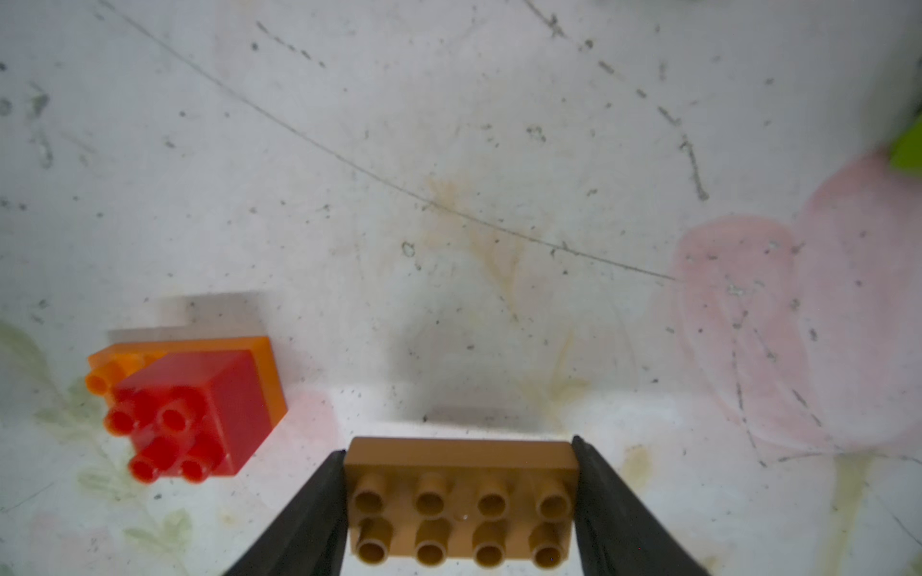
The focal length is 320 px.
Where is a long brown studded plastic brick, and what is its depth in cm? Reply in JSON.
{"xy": [443, 498], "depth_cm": 8.4}
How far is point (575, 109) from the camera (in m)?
0.092
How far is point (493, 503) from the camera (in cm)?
8.8
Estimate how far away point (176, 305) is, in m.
0.118
